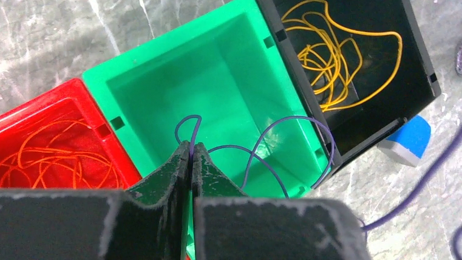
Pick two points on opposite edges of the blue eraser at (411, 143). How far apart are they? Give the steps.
Actual span: about 5.3 cm
Edges: (392, 158), (430, 130)
Span in the image = sqrt((430 - 392)^2 + (158 - 130)^2) = 47 px
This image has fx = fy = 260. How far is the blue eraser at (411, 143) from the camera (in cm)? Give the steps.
Depth = focal length * actual span / span in the image = 260 * 5.3 / 47 = 29.3 cm
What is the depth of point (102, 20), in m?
0.22
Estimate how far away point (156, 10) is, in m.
0.23
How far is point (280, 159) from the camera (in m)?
0.25
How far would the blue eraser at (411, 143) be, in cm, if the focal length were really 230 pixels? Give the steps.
Depth = focal length * actual span / span in the image = 230 * 5.3 / 47 = 25.9 cm
